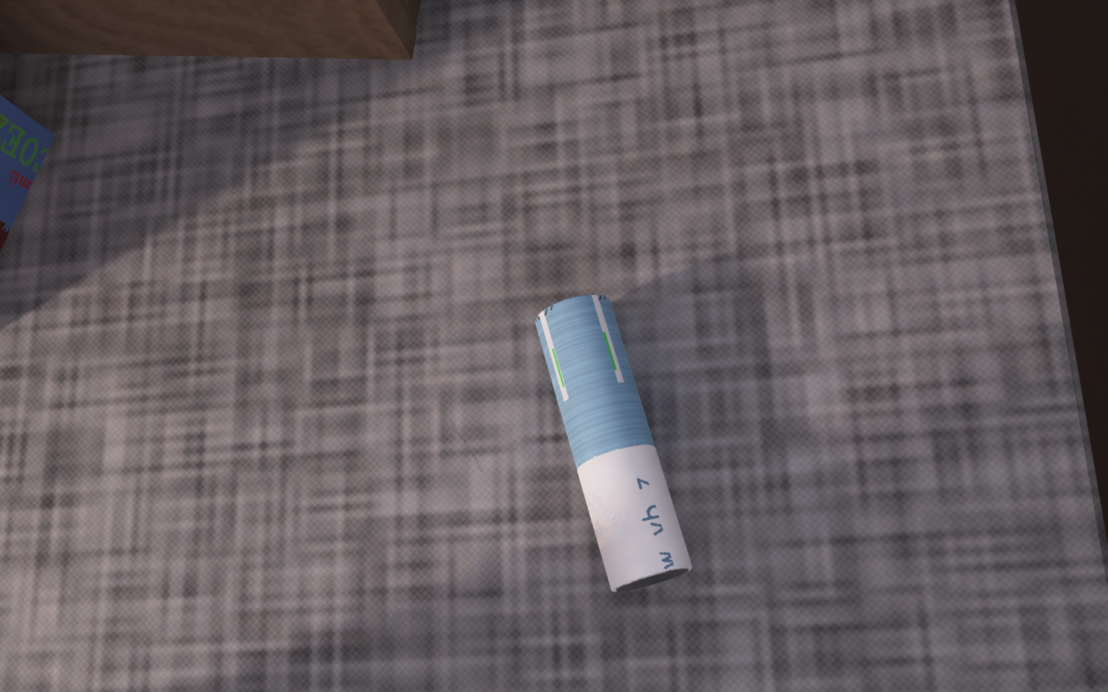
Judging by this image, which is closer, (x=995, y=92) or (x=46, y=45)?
(x=995, y=92)

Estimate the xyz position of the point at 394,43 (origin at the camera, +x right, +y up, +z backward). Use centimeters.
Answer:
(-4.2, 7.9, -30.4)

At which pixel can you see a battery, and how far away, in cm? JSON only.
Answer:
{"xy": [611, 444], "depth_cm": 25.2}

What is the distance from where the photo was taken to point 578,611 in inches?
10.31

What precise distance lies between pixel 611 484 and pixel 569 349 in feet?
0.106

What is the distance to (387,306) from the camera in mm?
292

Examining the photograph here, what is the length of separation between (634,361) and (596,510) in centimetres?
4.1

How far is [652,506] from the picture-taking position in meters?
0.248

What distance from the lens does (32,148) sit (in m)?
0.319

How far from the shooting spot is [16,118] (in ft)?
1.021

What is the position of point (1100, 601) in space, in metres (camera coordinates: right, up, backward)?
(0.114, -0.053, -0.242)

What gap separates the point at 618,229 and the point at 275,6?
0.104m

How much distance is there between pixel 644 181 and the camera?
0.944ft

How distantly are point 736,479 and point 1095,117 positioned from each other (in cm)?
47.0

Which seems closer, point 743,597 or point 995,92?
point 743,597

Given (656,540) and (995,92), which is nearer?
(656,540)

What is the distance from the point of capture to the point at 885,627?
0.248m

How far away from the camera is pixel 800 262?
0.274 meters
